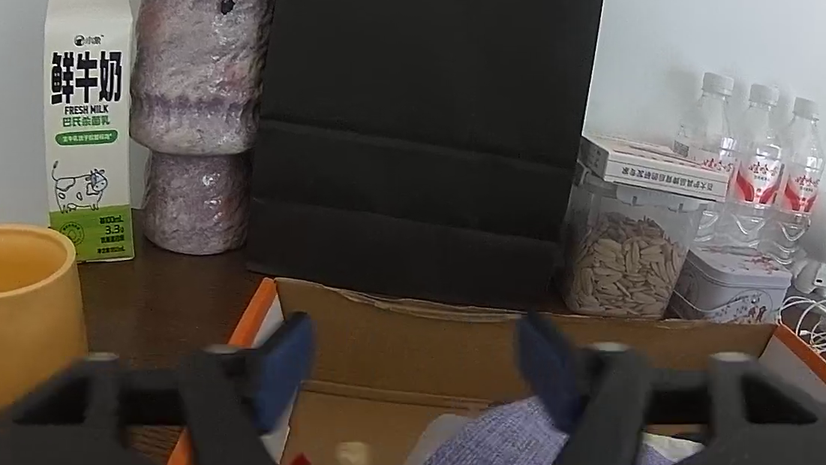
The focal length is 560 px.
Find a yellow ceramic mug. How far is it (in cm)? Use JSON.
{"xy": [3, 322], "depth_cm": 21.1}
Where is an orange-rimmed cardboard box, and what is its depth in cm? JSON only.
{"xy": [494, 322], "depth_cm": 29.9}
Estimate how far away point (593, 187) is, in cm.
43.3
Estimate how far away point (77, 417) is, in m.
0.078
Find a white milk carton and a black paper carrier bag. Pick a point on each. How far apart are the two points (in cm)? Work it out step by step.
White milk carton: at (88, 119), depth ≈ 37.7 cm
Black paper carrier bag: at (427, 89), depth ≈ 42.4 cm
Offset in the image plane ≈ 26.2 cm
Depth offset = 42.4 - 37.7 = 4.7 cm
Straight-line distance = √(offset in the image plane² + depth offset²) = √(26.2² + 4.7²) = 26.6 cm
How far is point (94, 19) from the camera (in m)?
0.363
